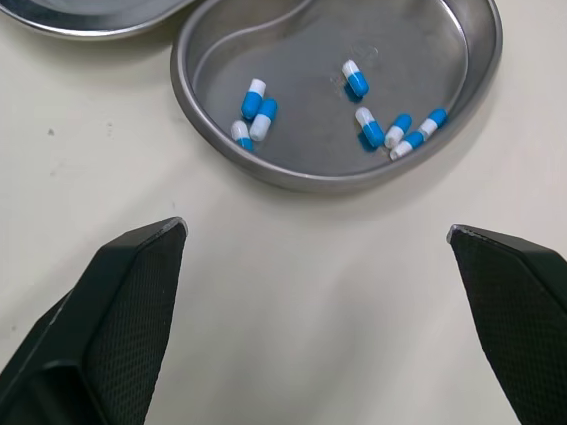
the spot at pixel <536, 424> z distance from camera: 0.068 m
the spot at pixel <163, 335>/the spot at pixel <299, 41> farther from lens: The spot at pixel <299, 41>
the spot at pixel <347, 373> depth: 0.145 m
depth order the spot at pixel <77, 6> vs the spot at pixel <150, 194> - farther: The spot at pixel <77, 6>
Euclidean distance the spot at pixel <163, 335> to the spot at pixel <332, 170>: 0.111 m
the spot at pixel <332, 170> depth from viewpoint: 0.173 m
3D distance between the spot at pixel <536, 424> and the spot at pixel <347, 373>: 0.083 m
